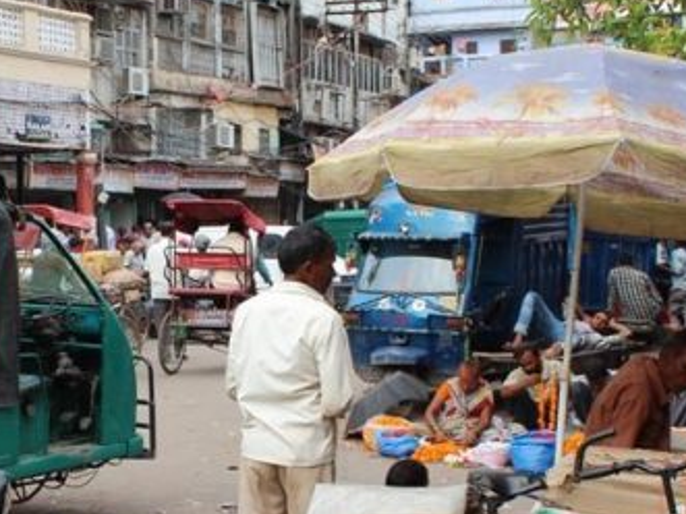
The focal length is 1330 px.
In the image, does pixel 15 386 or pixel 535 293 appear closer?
pixel 15 386

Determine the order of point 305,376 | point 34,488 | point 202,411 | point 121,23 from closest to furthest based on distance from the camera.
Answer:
point 305,376 → point 34,488 → point 202,411 → point 121,23

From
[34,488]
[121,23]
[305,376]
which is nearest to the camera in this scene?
[305,376]

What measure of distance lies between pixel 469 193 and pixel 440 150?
117cm

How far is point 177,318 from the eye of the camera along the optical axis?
16931 millimetres

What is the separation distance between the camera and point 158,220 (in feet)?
112

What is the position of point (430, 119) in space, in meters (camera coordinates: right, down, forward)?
(0.35, -0.57, 5.62)

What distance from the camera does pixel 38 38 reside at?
24.9 metres

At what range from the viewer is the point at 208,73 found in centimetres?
3693

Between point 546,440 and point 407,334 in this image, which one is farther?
point 407,334

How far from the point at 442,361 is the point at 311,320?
8.78 meters

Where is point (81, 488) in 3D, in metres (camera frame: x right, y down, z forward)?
(-1.88, 1.67, 9.41)

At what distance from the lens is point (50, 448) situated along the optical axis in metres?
7.48

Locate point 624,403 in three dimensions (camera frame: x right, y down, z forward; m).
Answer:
(1.19, 0.63, 5.85)

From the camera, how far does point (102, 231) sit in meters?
31.6

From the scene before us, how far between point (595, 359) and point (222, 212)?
8.59m

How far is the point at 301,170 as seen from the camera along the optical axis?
1616 inches

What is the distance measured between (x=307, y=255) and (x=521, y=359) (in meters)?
7.23

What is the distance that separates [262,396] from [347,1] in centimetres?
4054

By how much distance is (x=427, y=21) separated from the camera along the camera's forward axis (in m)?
57.8

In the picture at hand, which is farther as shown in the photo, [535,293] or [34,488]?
[535,293]

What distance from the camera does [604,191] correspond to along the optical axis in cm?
603

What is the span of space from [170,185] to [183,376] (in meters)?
17.8
